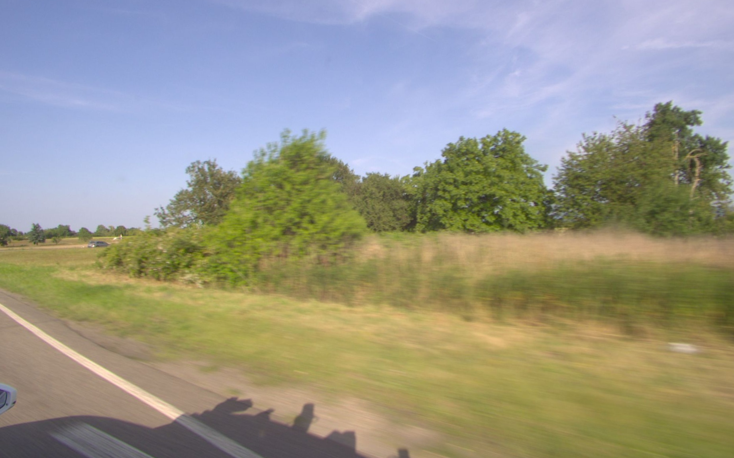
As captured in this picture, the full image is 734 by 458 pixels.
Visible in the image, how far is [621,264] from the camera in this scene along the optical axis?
6.61m

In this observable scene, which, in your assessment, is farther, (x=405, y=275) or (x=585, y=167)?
(x=585, y=167)

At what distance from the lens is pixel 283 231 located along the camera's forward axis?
1229 centimetres

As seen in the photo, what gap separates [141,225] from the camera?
1671 centimetres

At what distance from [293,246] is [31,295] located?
714cm

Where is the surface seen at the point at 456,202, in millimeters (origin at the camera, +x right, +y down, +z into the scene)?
(8701, -2487, 38159)

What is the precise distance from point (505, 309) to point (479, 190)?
2999 centimetres

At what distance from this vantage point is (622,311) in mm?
5998

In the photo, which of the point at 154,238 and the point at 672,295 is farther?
the point at 154,238

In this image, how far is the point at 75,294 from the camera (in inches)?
401

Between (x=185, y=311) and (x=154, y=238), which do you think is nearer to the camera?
(x=185, y=311)

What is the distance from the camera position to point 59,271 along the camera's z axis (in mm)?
16818

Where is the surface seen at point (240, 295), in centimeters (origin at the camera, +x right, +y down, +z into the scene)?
(-311, 159, 960)

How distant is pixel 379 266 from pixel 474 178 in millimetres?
27942

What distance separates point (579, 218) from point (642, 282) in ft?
104

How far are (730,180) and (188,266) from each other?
53389 millimetres

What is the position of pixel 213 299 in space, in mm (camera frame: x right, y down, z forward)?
(-3588, 1590, 9074)

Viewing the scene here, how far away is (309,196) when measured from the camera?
12.1 metres

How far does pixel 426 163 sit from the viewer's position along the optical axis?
161ft

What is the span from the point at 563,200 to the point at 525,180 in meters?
4.22

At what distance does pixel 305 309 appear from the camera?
7763 millimetres

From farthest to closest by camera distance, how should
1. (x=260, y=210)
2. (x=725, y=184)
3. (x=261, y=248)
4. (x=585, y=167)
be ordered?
(x=725, y=184), (x=585, y=167), (x=260, y=210), (x=261, y=248)

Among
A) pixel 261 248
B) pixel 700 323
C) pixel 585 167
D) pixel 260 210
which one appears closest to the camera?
pixel 700 323
